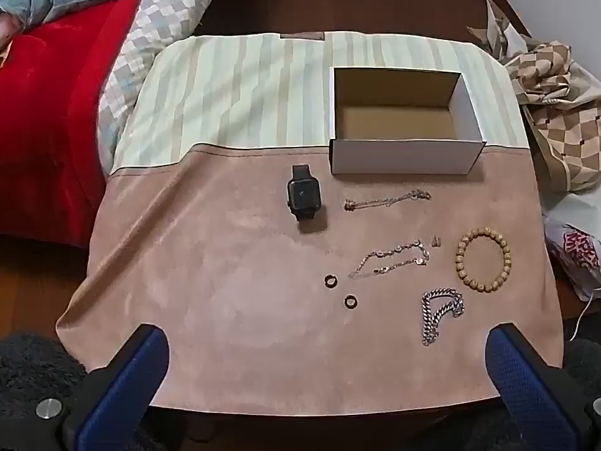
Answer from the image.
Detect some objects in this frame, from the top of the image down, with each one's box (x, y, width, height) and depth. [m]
open cardboard box: [330, 67, 155, 108], 0.509 m
black smartwatch: [287, 165, 35, 56], 0.404 m
silver chain bracelet: [422, 288, 42, 58], 0.386 m

